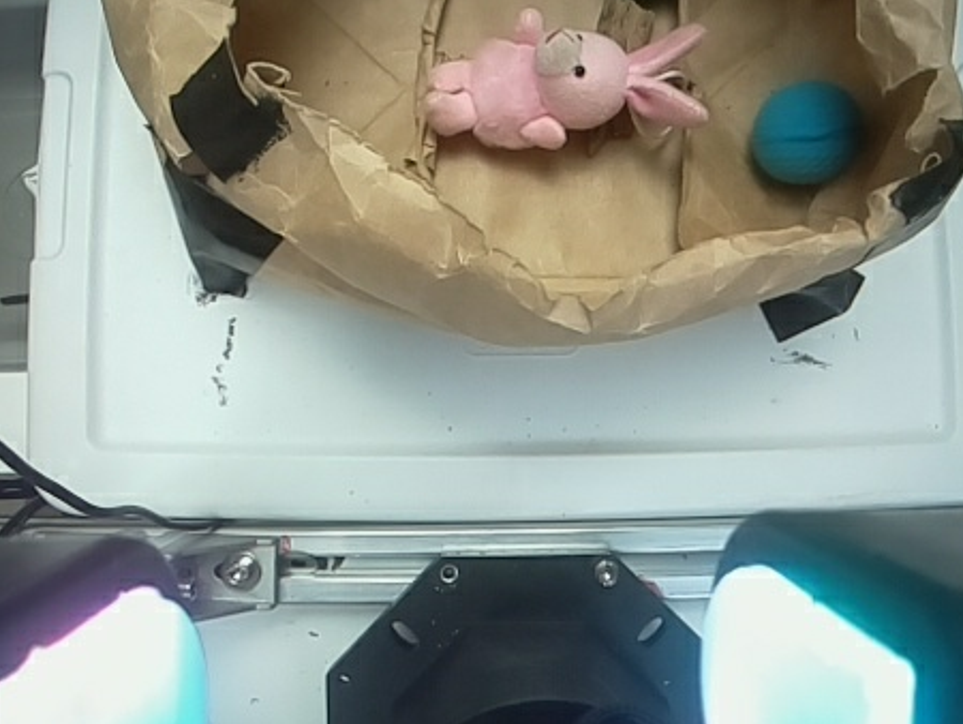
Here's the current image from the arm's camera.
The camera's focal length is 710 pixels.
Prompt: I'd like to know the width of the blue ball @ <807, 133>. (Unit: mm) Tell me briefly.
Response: Somewhere near 40 millimetres.

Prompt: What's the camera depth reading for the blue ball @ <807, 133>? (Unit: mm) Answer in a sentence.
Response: The depth is 268 millimetres.

